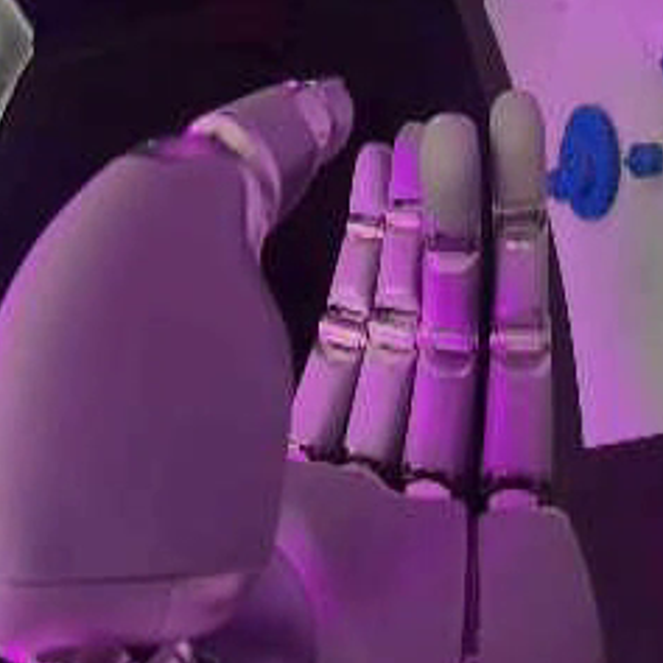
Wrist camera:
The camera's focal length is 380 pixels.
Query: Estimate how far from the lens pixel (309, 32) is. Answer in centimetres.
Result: 83.6 centimetres
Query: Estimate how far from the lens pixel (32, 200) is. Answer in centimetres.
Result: 91.4 centimetres
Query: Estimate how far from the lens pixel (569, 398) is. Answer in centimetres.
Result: 31.4 centimetres
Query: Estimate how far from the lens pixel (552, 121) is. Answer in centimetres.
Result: 26.9 centimetres
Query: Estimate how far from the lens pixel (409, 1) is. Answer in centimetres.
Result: 80.9 centimetres
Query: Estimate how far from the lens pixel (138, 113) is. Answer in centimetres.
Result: 89.1 centimetres
